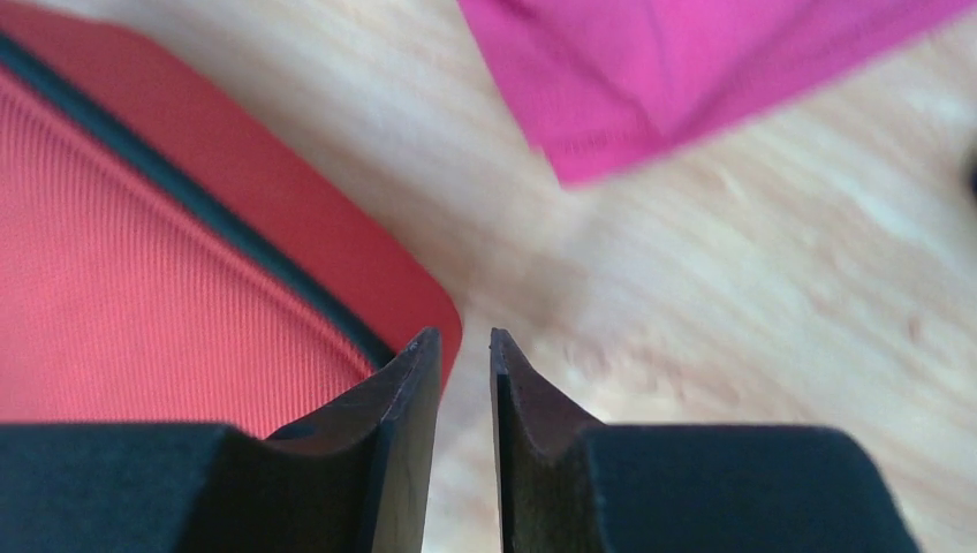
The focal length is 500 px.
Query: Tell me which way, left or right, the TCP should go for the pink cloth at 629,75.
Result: Right
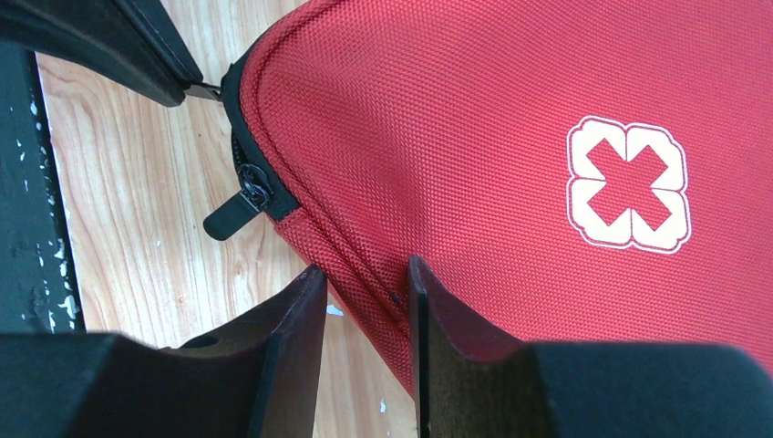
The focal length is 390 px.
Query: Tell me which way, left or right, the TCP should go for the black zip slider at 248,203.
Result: Left
